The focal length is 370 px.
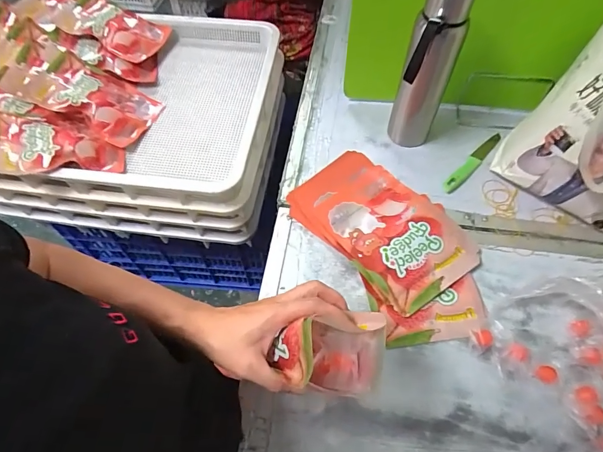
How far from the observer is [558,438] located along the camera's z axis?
439 millimetres

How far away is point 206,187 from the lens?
63.3 centimetres

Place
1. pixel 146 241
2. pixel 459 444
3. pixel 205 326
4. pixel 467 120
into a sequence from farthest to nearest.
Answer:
pixel 146 241 > pixel 467 120 > pixel 459 444 > pixel 205 326

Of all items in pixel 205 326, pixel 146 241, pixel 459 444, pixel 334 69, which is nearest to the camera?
pixel 205 326

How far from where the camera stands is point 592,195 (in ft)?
1.747

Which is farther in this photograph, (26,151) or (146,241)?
(146,241)

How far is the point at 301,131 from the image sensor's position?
71.9 cm

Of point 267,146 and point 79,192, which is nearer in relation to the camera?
point 79,192

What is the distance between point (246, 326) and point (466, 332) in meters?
0.322

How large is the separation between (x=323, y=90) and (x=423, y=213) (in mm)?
340

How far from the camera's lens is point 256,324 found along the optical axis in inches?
14.02

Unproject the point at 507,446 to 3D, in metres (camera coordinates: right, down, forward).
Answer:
(0.247, 0.265, 0.438)

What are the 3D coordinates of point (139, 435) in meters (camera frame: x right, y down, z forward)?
(-0.191, 0.247, 0.429)

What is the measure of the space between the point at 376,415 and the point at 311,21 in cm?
98.6

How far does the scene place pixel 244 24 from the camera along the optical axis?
845 mm

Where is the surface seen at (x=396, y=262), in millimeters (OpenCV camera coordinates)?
(140, 54, 540)

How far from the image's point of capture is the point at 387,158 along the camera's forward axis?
68.7 centimetres

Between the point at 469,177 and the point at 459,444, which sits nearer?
the point at 459,444

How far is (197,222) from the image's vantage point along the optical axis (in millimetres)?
745

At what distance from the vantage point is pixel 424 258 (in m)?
0.544

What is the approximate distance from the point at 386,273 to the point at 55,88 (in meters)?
0.688

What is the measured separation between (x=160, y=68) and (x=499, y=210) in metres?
0.761

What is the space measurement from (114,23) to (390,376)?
0.891m
